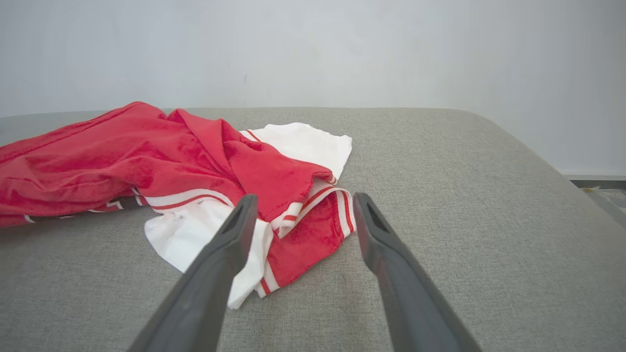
Which is nearest the camera out of pixel [311, 340] and the garment at [122, 156]?
Pixel [311, 340].
Estimate the distance that separates pixel [311, 225] and pixel [350, 20].
0.501 metres.
Estimate depth: pixel [416, 60].
0.549 metres.
What depth does the camera see pixel [365, 137] at?
0.337 metres.
